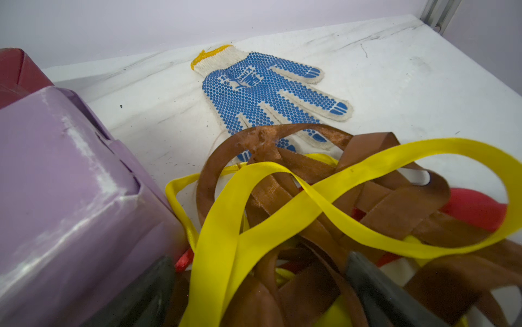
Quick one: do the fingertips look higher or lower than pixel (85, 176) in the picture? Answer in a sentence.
The fingertips are lower in the picture.
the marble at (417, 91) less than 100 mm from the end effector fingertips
no
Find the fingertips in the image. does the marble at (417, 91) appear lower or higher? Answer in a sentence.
In the image, the marble at (417, 91) appears higher than the fingertips.
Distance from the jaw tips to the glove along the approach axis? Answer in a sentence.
The forward offset of the glove from the gripper's fingertips along the gripper's axis is 166 mm.
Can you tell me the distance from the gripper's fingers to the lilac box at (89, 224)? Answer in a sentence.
The gap between the jaw tips and the lilac box is about 73 mm.
